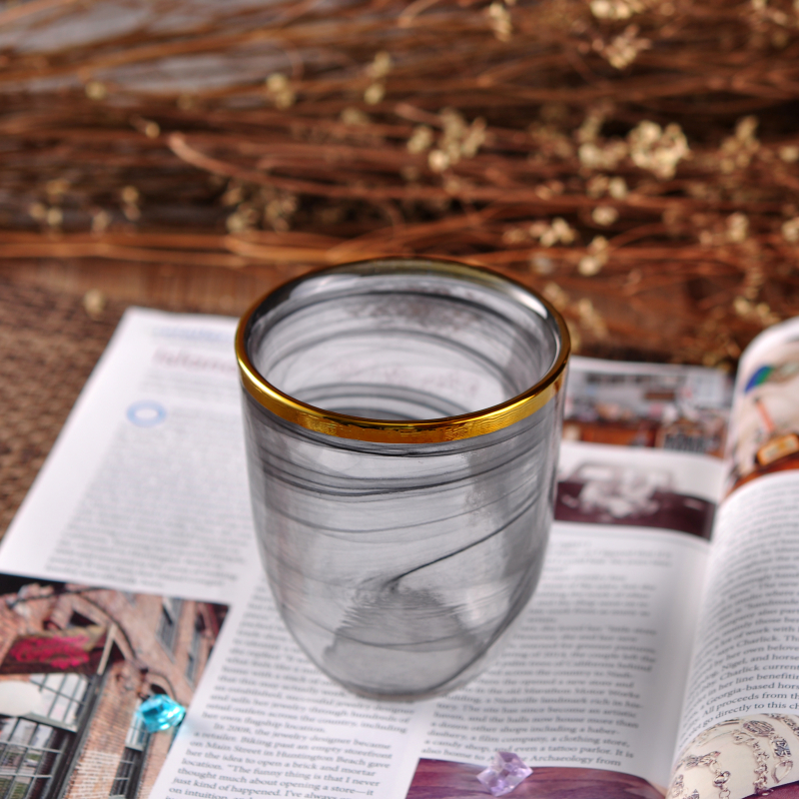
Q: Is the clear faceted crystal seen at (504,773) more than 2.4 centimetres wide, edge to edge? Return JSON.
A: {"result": false}
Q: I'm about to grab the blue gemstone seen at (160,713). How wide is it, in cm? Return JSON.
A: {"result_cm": 1.4}
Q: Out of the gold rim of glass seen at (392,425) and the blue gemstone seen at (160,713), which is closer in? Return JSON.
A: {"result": "gold rim of glass"}
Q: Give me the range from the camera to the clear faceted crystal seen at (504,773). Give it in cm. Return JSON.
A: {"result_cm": 32.6}
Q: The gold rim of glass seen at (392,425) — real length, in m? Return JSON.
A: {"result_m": 0.075}
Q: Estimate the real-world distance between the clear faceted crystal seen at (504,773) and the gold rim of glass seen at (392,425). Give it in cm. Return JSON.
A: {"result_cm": 11.1}
